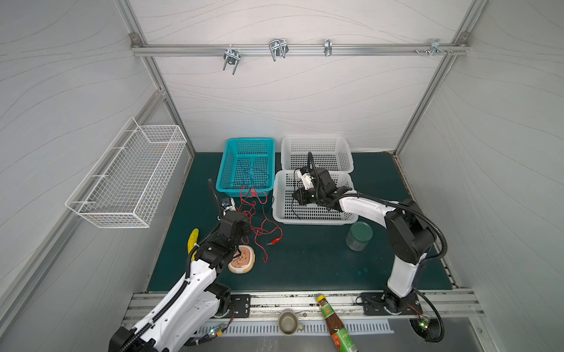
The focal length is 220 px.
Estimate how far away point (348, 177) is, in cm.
100.3
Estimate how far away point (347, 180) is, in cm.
99.9
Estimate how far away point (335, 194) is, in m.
0.703
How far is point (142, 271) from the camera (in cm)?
81.8
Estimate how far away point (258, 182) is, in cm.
110.8
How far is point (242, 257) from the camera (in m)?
0.834
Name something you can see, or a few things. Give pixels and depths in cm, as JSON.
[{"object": "blue cable in basket", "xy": [254, 175], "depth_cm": 113.4}, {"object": "clear jar green lid", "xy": [359, 235], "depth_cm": 81.5}]
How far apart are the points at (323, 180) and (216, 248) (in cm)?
39.2
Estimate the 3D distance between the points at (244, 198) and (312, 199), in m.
0.253
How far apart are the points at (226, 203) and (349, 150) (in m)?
0.704
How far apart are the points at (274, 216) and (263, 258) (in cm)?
17.0
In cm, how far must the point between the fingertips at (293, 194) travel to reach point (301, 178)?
10.3
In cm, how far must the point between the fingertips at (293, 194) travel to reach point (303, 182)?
10.3
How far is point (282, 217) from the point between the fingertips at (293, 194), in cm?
12.5
